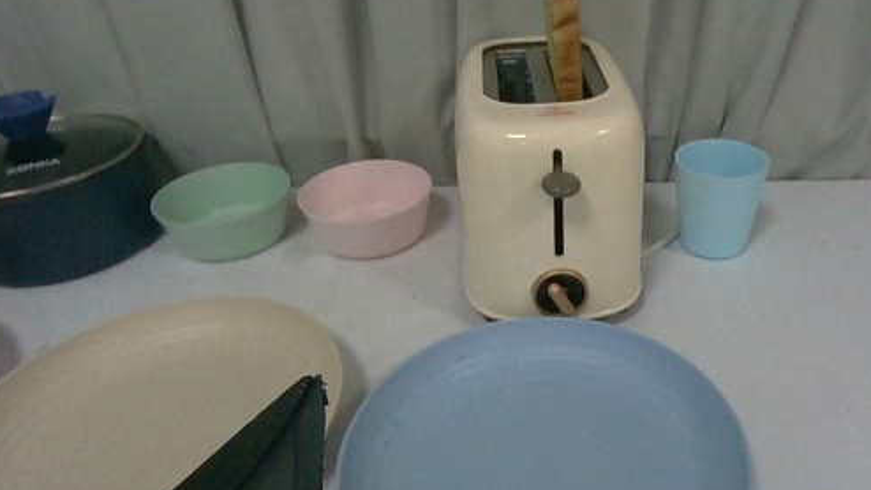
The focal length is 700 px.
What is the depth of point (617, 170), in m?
0.459
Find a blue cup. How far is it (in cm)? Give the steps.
Location: (727, 161)
Edges: (722, 140), (722, 258)
Apparent size = 258 − 140 = 118 px
True size ≈ 10.5 cm
Distance from the camera = focal length × true size / apparent size = 700 × 10.5 / 118 = 62.3 cm
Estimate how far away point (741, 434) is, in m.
0.396
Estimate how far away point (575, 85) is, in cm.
50.0
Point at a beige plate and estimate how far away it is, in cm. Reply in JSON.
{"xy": [89, 434], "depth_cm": 43.5}
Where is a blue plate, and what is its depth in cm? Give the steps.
Location: (543, 478)
Edges: (337, 478), (748, 478)
Apparent size = 748 − 337 = 411 px
True size ≈ 22.3 cm
Distance from the camera = focal length × true size / apparent size = 700 × 22.3 / 411 = 38.0 cm
